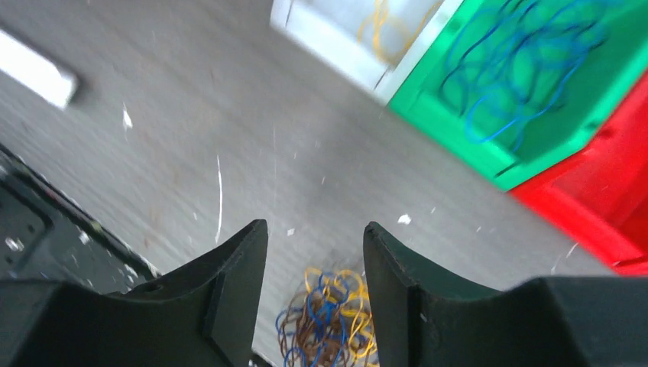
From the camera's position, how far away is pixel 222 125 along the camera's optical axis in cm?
31.0

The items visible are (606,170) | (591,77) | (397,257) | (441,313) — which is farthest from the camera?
(606,170)

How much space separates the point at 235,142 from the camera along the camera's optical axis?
310mm

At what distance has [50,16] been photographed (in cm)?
31.3

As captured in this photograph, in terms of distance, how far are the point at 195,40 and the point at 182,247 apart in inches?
7.75

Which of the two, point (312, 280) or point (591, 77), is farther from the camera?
point (312, 280)

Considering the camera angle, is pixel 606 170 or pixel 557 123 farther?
pixel 606 170

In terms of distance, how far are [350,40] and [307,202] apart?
14.3 centimetres

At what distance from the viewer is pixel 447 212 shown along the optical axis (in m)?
0.302

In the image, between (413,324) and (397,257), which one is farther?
(397,257)

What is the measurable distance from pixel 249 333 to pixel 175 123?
10.07 inches

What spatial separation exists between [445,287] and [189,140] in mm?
292

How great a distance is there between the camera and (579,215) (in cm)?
25.1

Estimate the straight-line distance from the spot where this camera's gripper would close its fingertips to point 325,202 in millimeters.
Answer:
160

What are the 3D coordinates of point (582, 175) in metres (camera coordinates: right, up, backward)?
(0.234, 0.011, -0.291)

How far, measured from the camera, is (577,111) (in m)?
0.228

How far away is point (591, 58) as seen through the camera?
0.835 feet

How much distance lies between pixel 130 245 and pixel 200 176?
0.330ft

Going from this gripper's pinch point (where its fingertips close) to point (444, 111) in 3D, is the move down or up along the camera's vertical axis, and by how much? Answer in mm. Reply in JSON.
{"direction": "up", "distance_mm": 76}

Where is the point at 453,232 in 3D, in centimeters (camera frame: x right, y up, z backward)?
(12.3, -4.2, -30.3)

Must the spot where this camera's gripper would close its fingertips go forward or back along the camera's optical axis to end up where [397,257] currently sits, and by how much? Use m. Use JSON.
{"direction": "back", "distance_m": 0.052}

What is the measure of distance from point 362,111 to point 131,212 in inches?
9.56

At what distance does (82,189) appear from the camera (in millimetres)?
324

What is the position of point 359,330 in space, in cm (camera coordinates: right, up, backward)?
(3.4, -12.1, -28.0)

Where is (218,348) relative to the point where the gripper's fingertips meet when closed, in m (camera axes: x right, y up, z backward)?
(-0.021, -0.020, 0.073)

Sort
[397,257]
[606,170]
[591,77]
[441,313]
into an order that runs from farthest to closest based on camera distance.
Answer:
[606,170]
[591,77]
[397,257]
[441,313]

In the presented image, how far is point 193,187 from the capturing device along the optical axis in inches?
12.44
